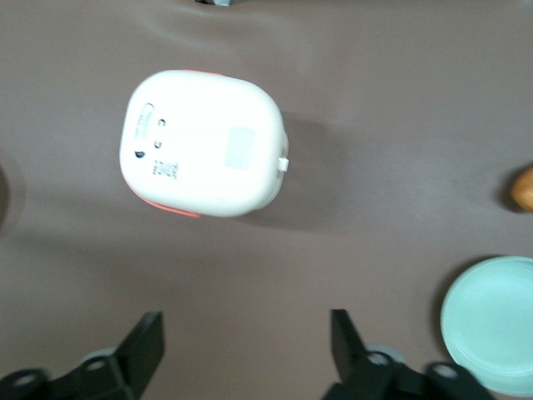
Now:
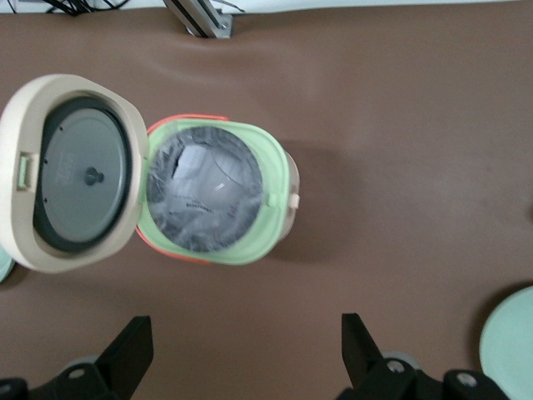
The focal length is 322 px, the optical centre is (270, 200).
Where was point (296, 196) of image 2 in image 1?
[285, 159]
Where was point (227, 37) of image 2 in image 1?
[226, 5]
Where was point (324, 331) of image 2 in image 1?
[300, 296]
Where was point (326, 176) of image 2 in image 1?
[313, 148]
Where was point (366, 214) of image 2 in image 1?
[347, 187]
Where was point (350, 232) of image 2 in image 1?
[331, 203]
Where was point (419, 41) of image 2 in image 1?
[408, 27]
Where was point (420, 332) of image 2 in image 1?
[390, 299]
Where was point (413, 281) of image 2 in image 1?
[386, 252]
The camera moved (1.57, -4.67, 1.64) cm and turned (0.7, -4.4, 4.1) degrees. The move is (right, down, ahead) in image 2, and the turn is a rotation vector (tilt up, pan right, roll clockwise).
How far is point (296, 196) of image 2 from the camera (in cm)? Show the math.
Match in image 1: (285, 159)
Lens distortion: small
With the camera's turn undone = (285, 159) rotated by (-0.7, 4.4, -4.1) degrees = (307, 161)
Disparity in y = 161 - 196 = -35 px
Pixels from centre = 161 - 200 = -39 px
Depth = (focal length * move down - pixels from centre * move ahead) / disparity = (322 * (-4.67) - (-39) * 1.64) / (-35) = (-1503.74 - (-63.96)) / (-35) = -1439.78 / (-35) = 41.1 cm
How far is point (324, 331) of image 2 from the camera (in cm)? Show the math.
Match in image 1: (300, 296)
Lens distortion: small
With the camera's turn undone = (300, 296) rotated by (-0.7, 4.4, -4.1) degrees = (332, 298)
Disparity in y = 298 - 331 = -33 px
Pixels from centre = 298 - 200 = 98 px
Depth = (focal length * move down - pixels from centre * move ahead) / disparity = (322 * (-4.67) - 98 * 1.64) / (-33) = (-1503.74 - 160.72) / (-33) = -1664.46 / (-33) = 50.4 cm
